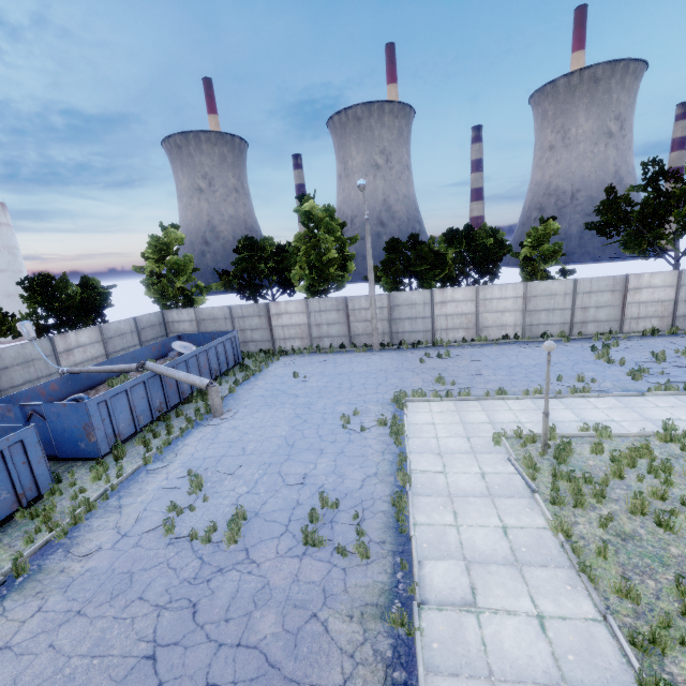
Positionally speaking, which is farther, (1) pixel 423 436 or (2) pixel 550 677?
(1) pixel 423 436

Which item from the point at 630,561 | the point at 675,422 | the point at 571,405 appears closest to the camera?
the point at 630,561

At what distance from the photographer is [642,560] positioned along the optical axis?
6648 millimetres

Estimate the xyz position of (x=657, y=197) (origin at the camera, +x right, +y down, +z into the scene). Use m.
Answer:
(22.21, -10.26, 24.22)

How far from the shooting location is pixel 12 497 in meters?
9.48

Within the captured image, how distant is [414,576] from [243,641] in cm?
324

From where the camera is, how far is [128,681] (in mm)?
5449

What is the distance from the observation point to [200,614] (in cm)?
640

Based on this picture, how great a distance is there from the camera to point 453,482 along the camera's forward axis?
30.7ft

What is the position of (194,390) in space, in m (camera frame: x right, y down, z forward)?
(-7.74, 2.49, 17.88)

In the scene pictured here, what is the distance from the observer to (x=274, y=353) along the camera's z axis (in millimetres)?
25078

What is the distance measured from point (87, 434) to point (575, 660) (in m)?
14.2

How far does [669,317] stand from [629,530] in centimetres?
2064

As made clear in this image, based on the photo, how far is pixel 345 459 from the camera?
1096 cm

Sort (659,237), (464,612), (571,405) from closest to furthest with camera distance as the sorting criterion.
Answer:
(464,612)
(571,405)
(659,237)

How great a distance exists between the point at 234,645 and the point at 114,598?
2958mm

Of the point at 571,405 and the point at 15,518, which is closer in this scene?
the point at 15,518

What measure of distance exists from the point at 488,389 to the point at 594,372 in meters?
5.41

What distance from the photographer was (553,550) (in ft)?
23.1

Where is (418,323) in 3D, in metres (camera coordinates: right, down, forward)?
(5.22, -1.37, 23.67)

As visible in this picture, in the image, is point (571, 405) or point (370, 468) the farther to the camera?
point (571, 405)

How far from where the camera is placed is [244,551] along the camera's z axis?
7746 mm

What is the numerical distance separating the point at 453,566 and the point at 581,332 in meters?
20.5
